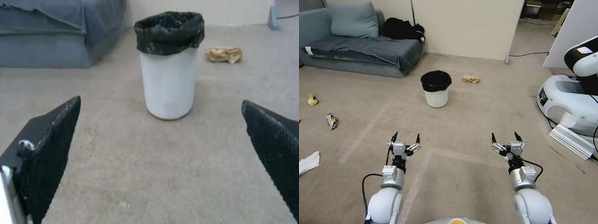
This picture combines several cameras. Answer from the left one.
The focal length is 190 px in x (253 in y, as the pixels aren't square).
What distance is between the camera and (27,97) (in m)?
0.894

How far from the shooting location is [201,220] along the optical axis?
0.445 metres

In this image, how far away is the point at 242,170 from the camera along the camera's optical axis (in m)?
0.541

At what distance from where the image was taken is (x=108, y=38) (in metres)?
1.319

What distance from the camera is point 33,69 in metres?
1.144

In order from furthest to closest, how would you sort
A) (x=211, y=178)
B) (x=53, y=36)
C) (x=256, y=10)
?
(x=256, y=10)
(x=53, y=36)
(x=211, y=178)

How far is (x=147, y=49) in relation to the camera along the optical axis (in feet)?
1.998

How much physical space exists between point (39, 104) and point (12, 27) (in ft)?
1.636

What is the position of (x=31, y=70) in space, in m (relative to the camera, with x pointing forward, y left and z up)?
(1.146, 0.732, 0.194)

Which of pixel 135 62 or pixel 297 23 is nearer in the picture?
pixel 135 62

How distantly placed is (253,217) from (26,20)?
4.034 ft

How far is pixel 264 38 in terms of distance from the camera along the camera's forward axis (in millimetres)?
1335

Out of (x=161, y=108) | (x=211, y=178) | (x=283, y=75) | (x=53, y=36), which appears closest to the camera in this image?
(x=211, y=178)

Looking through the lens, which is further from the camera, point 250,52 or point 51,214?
point 250,52

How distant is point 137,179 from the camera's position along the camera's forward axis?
0.533 metres

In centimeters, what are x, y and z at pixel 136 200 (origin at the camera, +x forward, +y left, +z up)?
(48.7, 3.2, -16.8)

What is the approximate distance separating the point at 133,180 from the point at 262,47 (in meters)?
1.091

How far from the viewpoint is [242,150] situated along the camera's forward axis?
59.7 cm

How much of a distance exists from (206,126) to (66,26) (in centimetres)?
82.0

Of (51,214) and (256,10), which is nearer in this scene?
(51,214)

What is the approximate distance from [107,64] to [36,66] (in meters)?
0.465

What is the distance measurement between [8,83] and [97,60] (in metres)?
0.507

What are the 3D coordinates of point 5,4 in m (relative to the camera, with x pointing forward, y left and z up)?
(1.016, 0.810, 0.455)
